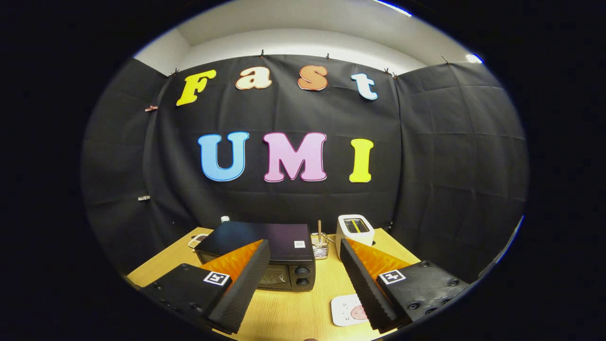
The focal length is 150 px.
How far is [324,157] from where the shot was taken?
36.21 inches

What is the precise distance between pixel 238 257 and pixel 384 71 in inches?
68.06

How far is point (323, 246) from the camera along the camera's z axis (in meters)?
0.602

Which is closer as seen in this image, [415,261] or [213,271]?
[213,271]

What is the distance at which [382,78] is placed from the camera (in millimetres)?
974

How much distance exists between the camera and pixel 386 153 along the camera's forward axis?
98.7 centimetres

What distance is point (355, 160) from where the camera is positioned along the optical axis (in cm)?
94.9

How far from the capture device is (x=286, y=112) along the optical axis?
34.44 inches

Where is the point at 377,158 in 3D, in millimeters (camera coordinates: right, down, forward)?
(477, -143, 974)

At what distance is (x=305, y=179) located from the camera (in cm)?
91.1

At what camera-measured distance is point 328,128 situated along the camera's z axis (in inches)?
36.10

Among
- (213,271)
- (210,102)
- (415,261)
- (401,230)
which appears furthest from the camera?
(401,230)

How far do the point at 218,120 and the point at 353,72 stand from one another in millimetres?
1089

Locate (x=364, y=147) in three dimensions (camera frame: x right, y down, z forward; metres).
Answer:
(0.377, -0.223, 0.952)

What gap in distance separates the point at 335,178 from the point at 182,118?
1.182 m

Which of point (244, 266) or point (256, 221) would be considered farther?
point (256, 221)

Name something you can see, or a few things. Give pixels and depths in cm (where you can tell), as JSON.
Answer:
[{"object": "wooden table", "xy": [293, 312]}, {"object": "white toaster", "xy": [355, 229], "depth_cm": 53.7}]

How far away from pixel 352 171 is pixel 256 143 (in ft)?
2.038
